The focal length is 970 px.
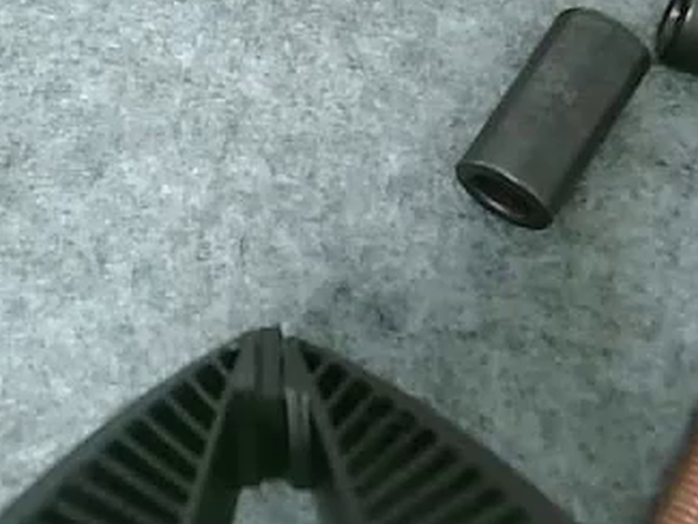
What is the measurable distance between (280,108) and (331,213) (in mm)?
21

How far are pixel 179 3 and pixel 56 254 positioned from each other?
0.163ft

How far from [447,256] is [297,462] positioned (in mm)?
56

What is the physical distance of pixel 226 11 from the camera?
0.172 metres

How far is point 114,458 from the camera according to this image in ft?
0.347

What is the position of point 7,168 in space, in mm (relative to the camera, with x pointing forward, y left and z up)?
(163, 58, 16)

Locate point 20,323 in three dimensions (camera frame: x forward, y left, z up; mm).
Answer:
(157, 53, -10)

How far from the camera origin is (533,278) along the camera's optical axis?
0.537ft

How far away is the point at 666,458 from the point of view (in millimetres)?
158

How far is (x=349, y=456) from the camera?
0.106m

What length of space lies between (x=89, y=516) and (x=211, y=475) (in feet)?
0.044

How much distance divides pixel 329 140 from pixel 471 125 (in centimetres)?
2.5

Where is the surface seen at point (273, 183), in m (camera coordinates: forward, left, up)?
(0.165, 0.013, 0.013)

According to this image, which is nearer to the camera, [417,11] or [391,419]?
[391,419]

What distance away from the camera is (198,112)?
0.549 ft

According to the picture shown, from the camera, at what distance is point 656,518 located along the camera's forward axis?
0.152 metres

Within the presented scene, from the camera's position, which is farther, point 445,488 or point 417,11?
point 417,11

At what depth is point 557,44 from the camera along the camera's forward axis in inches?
6.22

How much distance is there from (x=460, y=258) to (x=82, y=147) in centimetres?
6.7

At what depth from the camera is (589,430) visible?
0.158 metres

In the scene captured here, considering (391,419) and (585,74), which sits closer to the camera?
(391,419)
